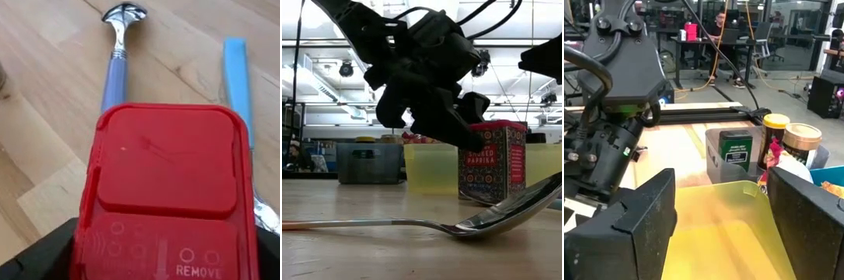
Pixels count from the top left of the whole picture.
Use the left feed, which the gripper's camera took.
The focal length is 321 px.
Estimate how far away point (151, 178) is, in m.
0.090
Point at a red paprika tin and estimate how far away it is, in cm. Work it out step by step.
Location: (165, 206)
Endpoints: (78, 220), (253, 220)
Apparent size = 253 - 78 = 175 px
Physical size ≈ 4.6 cm
Depth = focal length × physical size / apparent size = 321 × 4.6 / 175 = 8.4 cm
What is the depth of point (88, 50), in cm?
24.1
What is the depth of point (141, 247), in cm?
8.1
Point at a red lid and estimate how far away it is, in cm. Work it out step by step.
Location: (88, 259)
Endpoints: (79, 214), (253, 218)
Apparent size = √((253 - 79)² + (218 - 214)²) = 174 px
Physical size ≈ 4.6 cm
Depth = focal length × physical size / apparent size = 321 × 4.6 / 174 = 8.5 cm
